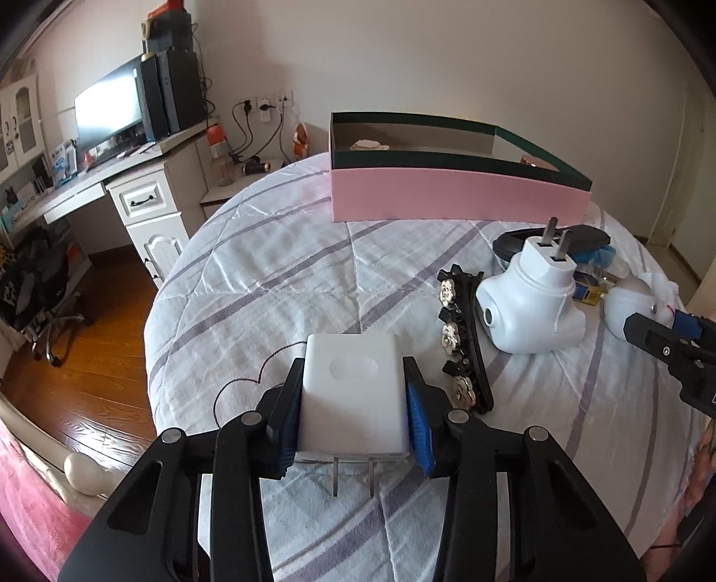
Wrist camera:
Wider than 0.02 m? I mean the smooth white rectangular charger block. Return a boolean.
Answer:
True
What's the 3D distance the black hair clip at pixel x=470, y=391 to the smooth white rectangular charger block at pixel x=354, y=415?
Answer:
0.049 m.
